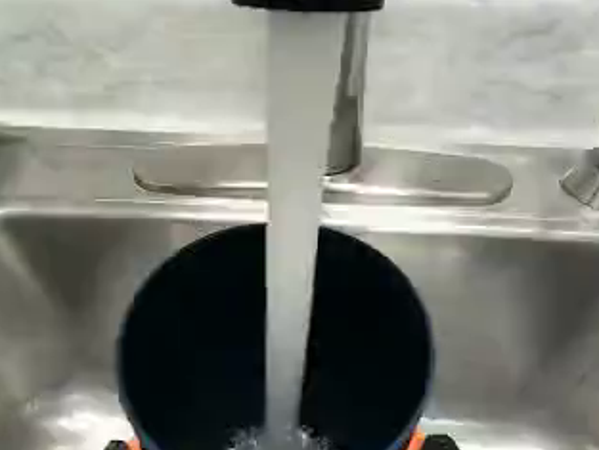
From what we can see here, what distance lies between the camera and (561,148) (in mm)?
374

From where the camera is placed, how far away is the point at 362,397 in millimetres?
140

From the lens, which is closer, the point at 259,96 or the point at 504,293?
the point at 504,293

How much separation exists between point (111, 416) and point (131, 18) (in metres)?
0.315

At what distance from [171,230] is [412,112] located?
0.688ft

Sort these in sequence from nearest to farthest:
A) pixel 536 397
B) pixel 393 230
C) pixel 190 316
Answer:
pixel 190 316, pixel 393 230, pixel 536 397

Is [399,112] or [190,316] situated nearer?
[190,316]

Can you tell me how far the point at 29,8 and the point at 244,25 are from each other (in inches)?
6.13

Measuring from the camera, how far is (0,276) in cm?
31.4

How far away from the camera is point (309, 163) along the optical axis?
0.090 m

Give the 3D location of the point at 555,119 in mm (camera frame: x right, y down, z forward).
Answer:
(195, -76, 387)

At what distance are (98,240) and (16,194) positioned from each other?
6.6 cm

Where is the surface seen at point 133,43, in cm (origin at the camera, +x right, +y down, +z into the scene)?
(-12.5, -13.1, 37.2)

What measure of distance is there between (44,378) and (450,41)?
40.8 centimetres

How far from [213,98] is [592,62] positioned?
0.906ft

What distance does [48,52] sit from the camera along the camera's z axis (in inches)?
14.78

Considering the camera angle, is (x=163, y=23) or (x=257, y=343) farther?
(x=163, y=23)

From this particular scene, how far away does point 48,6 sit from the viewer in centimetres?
36.1

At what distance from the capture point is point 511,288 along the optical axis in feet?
1.041

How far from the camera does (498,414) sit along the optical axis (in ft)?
1.206

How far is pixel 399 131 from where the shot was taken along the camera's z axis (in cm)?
39.7

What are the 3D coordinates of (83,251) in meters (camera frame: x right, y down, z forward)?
(-0.153, 0.019, 0.319)

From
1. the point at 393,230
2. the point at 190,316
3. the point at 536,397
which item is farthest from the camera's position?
the point at 536,397
